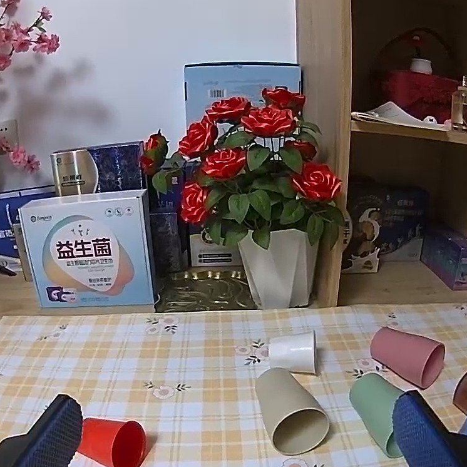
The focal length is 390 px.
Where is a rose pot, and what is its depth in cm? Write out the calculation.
Position in the image: (281, 273)
Edge pixels: (246, 273), (314, 265)
Size in pixels = sqrt((314 - 246)**2 + (273 - 265)**2) = 68 px
Real size ~ 13.0 cm
Depth = focal length * real size / size in pixels = 390 * 13.0 / 68 = 74.6 cm
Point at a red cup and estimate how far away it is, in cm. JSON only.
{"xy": [118, 443], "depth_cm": 39.2}
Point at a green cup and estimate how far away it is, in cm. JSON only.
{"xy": [371, 395], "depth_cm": 43.4}
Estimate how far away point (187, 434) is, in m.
0.453
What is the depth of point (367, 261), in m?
0.910
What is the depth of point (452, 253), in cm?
82.5
